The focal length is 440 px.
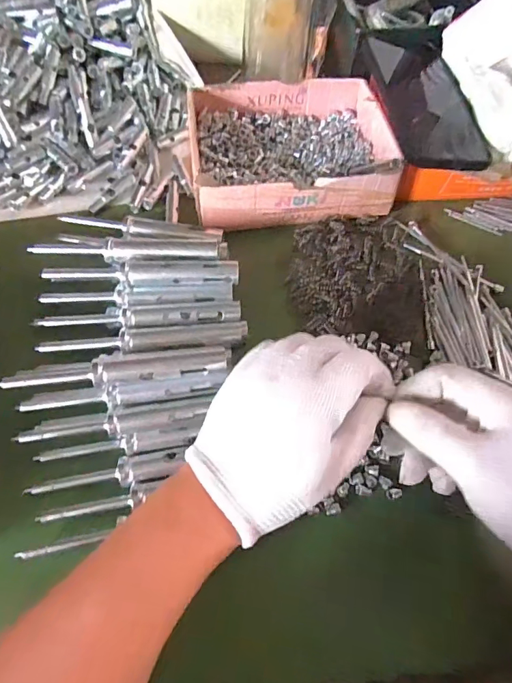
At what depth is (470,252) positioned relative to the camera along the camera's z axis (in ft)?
1.29

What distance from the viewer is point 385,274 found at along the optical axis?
37.7cm

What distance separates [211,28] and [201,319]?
348 millimetres

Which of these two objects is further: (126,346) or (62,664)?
(126,346)

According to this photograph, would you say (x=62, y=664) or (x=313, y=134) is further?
(x=313, y=134)

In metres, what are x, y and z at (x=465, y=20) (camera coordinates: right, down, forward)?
(0.189, -0.290, 0.398)

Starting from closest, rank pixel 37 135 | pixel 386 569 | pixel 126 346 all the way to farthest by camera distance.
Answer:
pixel 386 569
pixel 126 346
pixel 37 135

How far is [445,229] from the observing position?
40.7cm

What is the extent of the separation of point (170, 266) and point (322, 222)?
14.8 cm

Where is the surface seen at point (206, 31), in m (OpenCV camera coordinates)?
(-0.053, -0.334, 0.474)

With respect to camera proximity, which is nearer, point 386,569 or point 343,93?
point 386,569

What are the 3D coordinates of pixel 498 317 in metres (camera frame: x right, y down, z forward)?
(0.199, -0.020, 0.361)

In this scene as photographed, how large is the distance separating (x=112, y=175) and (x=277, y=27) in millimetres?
209

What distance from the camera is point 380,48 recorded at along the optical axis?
1.754 ft

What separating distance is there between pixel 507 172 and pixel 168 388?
0.34 m

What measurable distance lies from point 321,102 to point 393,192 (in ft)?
0.45

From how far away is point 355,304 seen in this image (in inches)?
14.31

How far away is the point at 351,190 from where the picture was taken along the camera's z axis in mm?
369

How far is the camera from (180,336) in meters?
0.33

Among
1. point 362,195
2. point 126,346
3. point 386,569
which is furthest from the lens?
point 362,195

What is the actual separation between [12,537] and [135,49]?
46.6 centimetres

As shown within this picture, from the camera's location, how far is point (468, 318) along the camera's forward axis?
0.36 m

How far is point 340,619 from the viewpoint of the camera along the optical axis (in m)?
0.27
